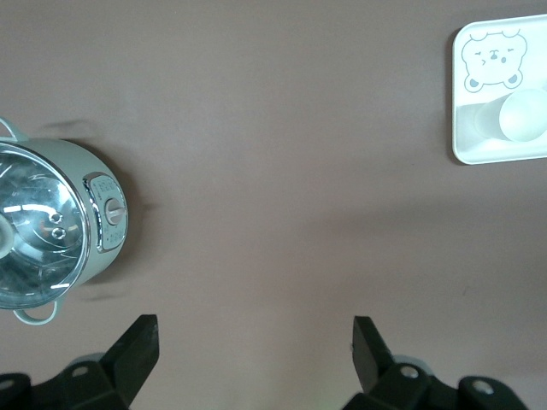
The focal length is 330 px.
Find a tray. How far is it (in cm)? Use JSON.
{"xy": [496, 153], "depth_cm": 55.5}
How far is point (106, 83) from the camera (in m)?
0.546
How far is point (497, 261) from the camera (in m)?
0.593
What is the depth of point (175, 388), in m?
0.651
